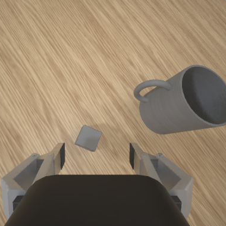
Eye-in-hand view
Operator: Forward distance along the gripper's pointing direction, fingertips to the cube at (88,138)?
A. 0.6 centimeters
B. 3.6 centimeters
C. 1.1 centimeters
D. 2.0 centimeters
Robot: B.
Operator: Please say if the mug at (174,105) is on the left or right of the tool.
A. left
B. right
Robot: B.
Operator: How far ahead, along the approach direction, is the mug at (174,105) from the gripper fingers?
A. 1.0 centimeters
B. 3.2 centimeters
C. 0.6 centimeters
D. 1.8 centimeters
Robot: B.
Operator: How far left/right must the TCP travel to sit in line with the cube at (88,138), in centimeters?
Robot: 1.3 centimeters left
